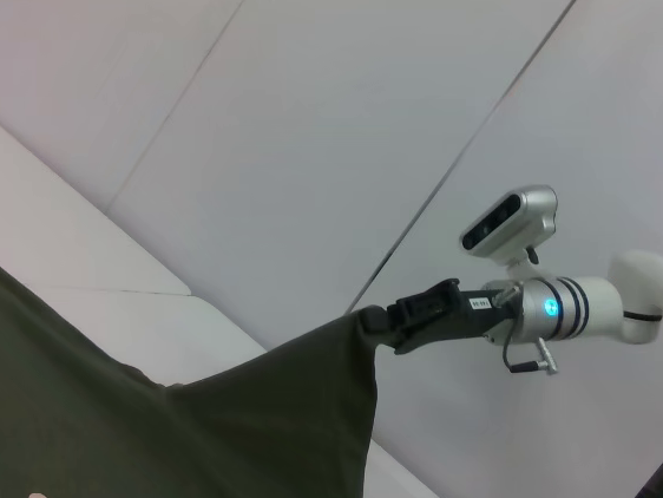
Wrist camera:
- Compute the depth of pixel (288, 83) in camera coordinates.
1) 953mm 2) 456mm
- 1)
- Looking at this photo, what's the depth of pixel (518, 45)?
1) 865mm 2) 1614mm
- 1)
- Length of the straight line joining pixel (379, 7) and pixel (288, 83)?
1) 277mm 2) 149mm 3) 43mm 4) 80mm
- 2)
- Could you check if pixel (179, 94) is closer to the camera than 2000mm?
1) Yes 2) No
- 1)
